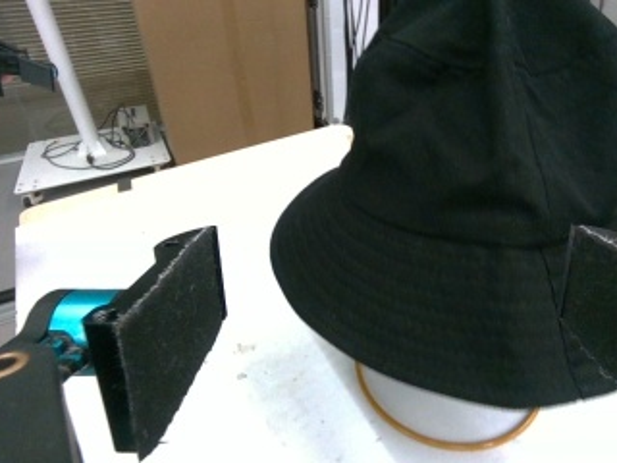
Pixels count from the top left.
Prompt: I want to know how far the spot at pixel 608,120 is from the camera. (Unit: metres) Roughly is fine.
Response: That's 0.18 metres.

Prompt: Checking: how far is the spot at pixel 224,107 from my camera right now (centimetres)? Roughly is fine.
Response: 209 centimetres from the camera.

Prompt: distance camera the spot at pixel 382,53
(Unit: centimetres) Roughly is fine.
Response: It's 21 centimetres away.

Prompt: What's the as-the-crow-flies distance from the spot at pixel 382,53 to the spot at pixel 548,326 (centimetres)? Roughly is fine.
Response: approx 15 centimetres

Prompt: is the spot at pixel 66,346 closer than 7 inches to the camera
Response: yes

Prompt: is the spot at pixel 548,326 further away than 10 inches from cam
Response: no

